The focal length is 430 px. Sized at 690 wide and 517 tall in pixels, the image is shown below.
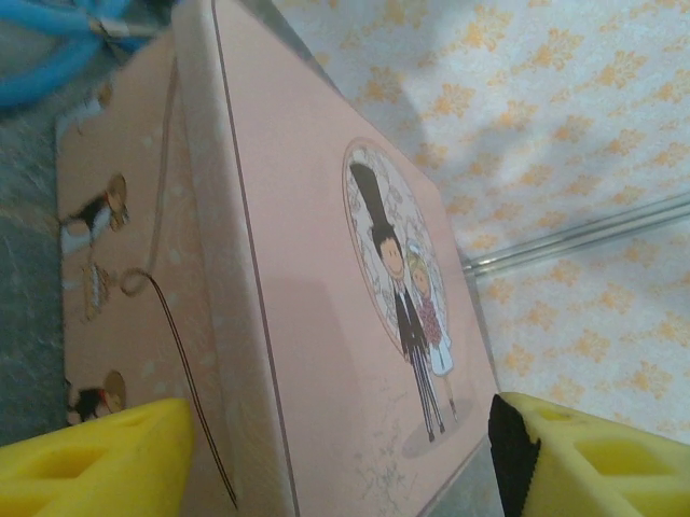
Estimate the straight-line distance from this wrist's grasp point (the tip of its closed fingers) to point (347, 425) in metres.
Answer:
0.028

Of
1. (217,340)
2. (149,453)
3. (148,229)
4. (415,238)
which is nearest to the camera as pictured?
(149,453)

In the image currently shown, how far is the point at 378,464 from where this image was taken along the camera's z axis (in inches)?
5.02

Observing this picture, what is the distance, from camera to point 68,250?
5.80 inches

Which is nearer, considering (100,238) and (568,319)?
(100,238)

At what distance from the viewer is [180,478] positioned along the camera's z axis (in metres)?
0.088

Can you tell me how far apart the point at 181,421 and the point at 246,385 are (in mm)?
16

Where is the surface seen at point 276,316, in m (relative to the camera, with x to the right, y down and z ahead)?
(-0.016, 0.014, 0.105)

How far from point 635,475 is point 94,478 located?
80 mm

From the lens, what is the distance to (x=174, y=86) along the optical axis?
12.7cm

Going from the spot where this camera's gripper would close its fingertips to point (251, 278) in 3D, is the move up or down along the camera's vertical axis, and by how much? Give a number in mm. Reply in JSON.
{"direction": "up", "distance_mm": 30}

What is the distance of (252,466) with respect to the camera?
93mm

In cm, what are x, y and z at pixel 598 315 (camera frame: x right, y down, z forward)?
(45.5, 9.8, 73.8)

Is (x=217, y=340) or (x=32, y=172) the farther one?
(x=32, y=172)

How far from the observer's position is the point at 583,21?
0.453 m

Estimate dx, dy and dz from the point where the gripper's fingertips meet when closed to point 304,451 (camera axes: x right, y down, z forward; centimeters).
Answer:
(-0.9, 1.0, 0.6)

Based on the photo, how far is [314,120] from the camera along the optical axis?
0.532 feet

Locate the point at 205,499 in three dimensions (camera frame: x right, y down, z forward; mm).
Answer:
(-32, 57, 99)

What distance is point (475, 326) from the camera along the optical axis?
0.981ft

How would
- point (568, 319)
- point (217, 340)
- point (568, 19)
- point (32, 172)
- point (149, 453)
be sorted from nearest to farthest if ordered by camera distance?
point (149, 453) → point (217, 340) → point (32, 172) → point (568, 19) → point (568, 319)

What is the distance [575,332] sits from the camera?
749 millimetres

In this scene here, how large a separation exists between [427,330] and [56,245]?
0.157 meters

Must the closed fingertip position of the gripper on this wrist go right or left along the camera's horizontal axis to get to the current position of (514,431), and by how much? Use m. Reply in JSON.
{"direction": "right", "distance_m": 0.033}

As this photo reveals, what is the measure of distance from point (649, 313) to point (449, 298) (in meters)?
0.635

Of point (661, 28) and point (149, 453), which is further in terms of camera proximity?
point (661, 28)

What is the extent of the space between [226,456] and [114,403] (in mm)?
47

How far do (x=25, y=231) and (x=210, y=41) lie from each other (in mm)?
90
